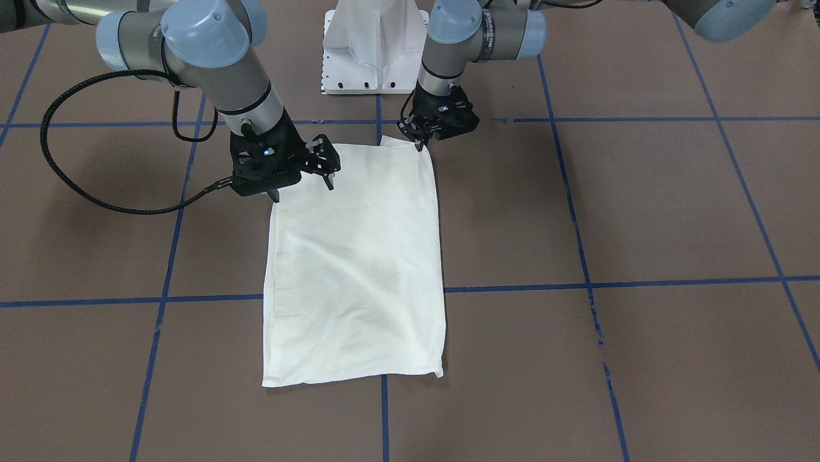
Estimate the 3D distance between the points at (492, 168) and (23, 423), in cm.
95.5
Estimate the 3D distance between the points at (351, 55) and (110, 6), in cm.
52.3
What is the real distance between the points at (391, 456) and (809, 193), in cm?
104.6
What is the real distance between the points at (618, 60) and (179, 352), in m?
1.182
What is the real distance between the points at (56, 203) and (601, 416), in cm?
110.3
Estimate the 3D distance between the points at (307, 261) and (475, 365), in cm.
36.7
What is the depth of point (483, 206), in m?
0.924
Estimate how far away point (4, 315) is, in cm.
78.3
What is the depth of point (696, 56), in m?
1.130
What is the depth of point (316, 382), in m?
0.753
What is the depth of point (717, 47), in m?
1.141
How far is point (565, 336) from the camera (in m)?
0.814
